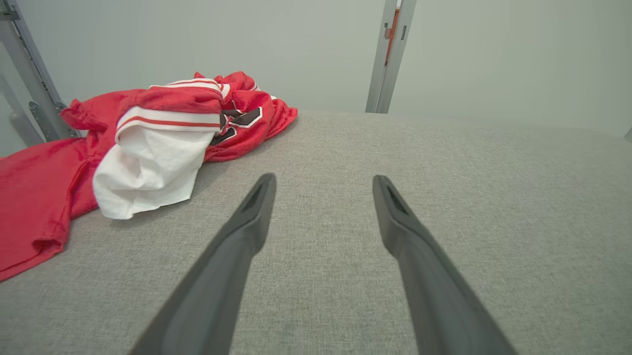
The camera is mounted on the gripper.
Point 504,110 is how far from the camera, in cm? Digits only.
78.1
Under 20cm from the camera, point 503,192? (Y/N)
N
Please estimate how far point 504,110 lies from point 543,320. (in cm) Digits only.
82.2
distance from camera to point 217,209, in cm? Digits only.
23.1
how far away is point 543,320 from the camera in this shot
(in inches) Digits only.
6.7
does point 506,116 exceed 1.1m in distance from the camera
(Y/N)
N
